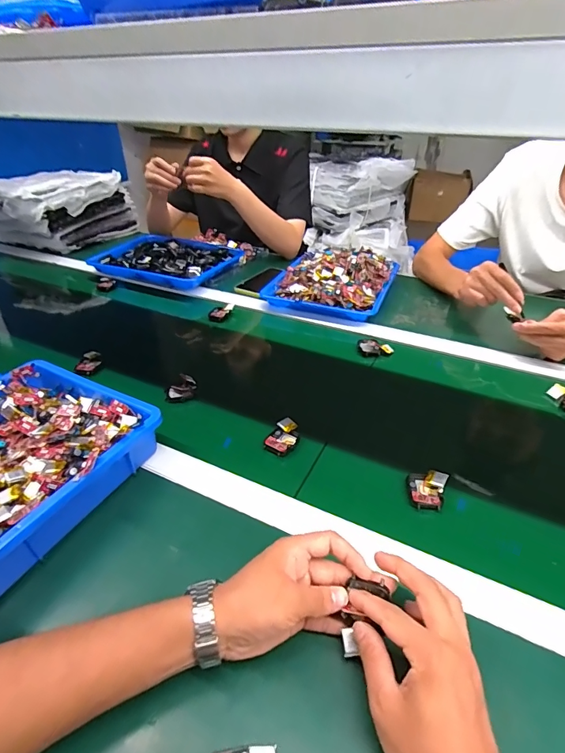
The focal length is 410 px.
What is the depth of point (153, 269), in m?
1.016
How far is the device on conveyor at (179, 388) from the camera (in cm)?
63.4
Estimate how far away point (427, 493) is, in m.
0.461
